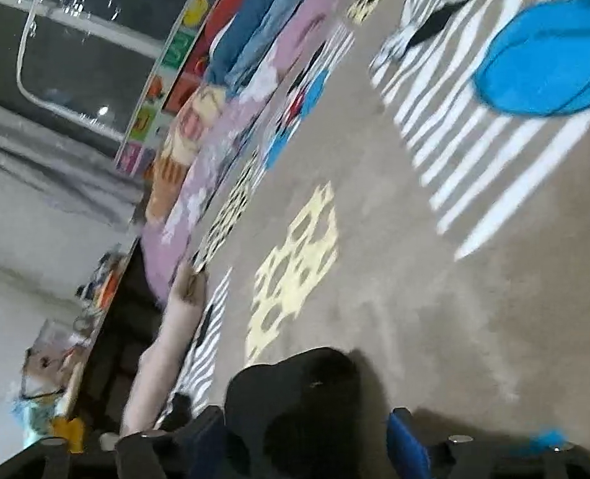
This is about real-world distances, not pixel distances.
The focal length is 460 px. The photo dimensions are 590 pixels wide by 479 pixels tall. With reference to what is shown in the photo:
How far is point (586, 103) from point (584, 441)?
11.3cm

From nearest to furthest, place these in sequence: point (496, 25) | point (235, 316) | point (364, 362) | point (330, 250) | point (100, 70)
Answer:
point (364, 362)
point (496, 25)
point (330, 250)
point (235, 316)
point (100, 70)

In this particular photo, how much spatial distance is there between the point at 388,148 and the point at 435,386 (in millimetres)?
181

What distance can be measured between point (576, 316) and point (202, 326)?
0.535m

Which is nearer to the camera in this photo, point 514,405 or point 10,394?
point 514,405

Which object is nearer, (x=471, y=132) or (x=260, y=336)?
(x=471, y=132)

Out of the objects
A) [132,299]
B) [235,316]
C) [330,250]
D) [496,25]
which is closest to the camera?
[496,25]

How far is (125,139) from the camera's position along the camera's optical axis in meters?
1.796

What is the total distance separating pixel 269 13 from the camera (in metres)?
1.132

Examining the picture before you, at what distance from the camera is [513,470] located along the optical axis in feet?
0.242

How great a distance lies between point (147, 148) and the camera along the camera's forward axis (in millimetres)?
1820

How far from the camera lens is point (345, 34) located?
0.640 metres

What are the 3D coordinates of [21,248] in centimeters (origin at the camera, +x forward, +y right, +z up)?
(213.2, -144.1, -0.2)

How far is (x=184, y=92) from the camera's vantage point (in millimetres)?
1695

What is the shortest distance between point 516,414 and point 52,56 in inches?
80.28

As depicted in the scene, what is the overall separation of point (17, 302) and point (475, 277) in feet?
8.383

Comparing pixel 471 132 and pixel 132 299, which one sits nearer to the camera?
pixel 471 132

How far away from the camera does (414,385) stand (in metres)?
0.160

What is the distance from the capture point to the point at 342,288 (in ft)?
0.858

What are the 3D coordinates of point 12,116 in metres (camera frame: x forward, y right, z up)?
(1.701, -1.228, 0.582)

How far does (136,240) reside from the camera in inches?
81.82

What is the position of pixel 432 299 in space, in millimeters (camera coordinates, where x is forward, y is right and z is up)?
(175, 54, -23)

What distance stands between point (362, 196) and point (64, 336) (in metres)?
2.280
